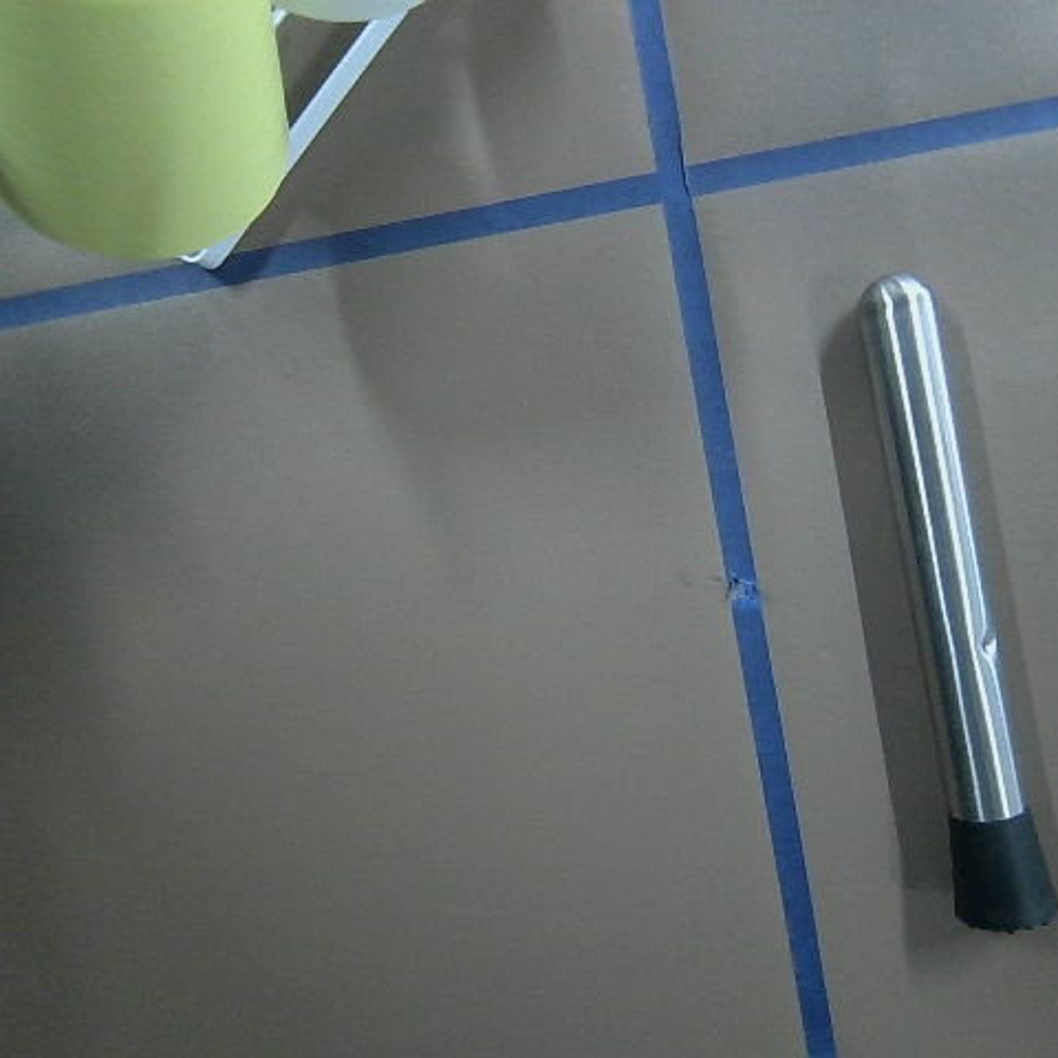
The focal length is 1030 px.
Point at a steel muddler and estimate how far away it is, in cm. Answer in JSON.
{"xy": [953, 594], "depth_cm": 31.9}
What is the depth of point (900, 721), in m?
0.341
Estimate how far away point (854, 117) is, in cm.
32.6
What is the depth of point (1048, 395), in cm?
33.1
